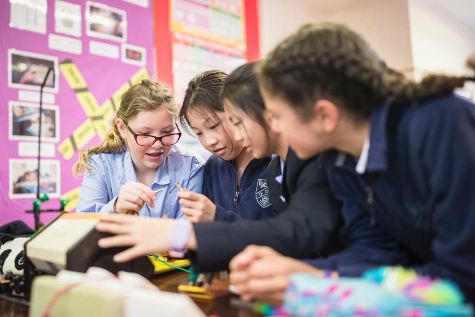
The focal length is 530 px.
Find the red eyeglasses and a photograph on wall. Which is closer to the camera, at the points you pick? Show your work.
Red eyeglasses: at (154, 139), depth ≈ 146.4 cm
Photograph on wall: at (30, 178), depth ≈ 192.9 cm
Compare the depths: 146.4 < 192.9
Answer: red eyeglasses
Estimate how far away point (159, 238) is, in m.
0.913
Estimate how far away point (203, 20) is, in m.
2.641
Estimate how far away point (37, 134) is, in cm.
194.0
